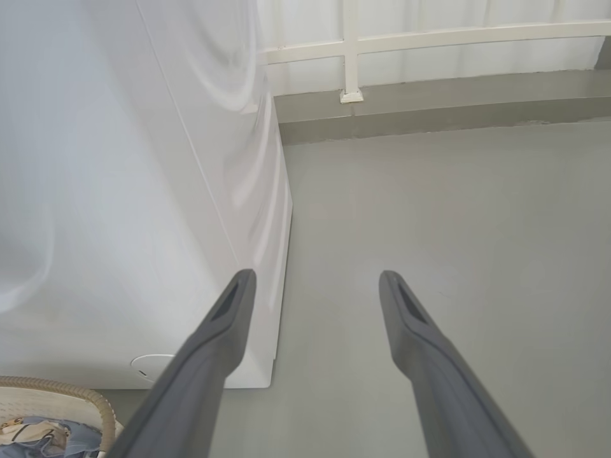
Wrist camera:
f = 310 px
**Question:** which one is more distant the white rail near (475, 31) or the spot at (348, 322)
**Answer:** The white rail near (475, 31)

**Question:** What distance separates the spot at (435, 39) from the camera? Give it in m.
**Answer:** 0.954 m

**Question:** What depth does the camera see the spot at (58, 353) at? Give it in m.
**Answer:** 0.362 m

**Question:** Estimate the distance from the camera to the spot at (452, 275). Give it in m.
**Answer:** 0.559 m

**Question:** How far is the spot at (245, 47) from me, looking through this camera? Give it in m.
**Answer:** 0.418 m

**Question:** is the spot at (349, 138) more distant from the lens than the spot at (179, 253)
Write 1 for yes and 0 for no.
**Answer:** 1

